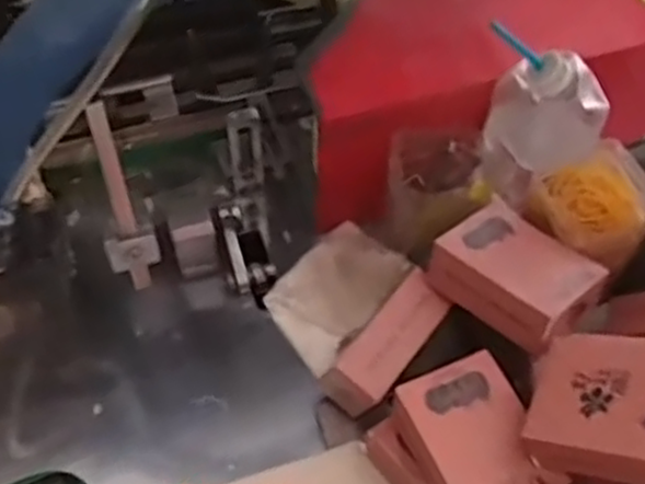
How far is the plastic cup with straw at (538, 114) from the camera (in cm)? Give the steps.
Opposite edges: (516, 37), (516, 209)
True span ≈ 13.4 cm
Apparent span = 209 - 37 = 172 px
Focal length ≈ 800 px
Depth = focal length · true span / apparent span = 800 · 13.4 / 172 = 62.3 cm
